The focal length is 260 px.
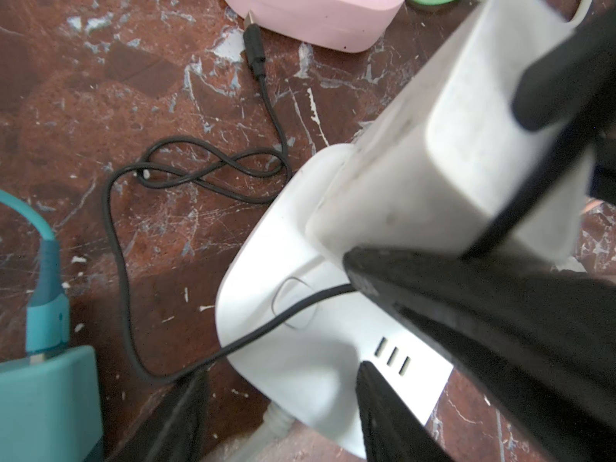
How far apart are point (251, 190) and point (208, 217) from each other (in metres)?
0.024

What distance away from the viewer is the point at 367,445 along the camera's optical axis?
8.6cm

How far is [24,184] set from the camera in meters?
0.096

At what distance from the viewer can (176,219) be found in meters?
0.113

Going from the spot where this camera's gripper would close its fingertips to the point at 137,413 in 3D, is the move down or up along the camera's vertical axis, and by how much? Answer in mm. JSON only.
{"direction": "down", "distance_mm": 20}

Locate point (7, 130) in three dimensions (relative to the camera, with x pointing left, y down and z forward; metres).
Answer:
(0.126, -0.039, 0.096)

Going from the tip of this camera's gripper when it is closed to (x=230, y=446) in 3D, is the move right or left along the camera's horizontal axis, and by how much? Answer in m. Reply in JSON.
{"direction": "left", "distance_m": 0.024}

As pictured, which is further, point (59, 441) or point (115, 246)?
point (115, 246)

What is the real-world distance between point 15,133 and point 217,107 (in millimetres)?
85

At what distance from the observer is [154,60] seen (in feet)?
0.387

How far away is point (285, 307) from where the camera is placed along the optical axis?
0.306 feet

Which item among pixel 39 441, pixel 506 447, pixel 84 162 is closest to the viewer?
pixel 39 441

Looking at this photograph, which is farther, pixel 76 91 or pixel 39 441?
pixel 76 91

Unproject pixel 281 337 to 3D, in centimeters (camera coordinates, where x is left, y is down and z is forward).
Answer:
(1.0, 3.6, 9.3)

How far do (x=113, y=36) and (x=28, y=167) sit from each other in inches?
2.69

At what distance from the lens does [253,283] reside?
9.1cm

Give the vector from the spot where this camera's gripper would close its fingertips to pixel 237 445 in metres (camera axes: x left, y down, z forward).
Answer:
(0.020, 0.037, 0.017)

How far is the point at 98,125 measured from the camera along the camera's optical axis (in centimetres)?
10.7

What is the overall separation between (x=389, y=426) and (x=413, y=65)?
0.179 meters

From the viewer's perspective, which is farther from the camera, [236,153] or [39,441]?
[236,153]

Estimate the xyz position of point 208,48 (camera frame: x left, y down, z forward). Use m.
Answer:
(0.051, -0.087, 0.127)

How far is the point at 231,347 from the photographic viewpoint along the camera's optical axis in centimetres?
8.7

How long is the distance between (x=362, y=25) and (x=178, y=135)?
0.105m

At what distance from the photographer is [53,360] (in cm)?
7.8

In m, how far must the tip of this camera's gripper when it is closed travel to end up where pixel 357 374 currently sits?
0.029

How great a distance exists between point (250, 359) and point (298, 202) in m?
0.056

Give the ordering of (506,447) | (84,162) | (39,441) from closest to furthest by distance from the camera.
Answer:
(39,441)
(84,162)
(506,447)
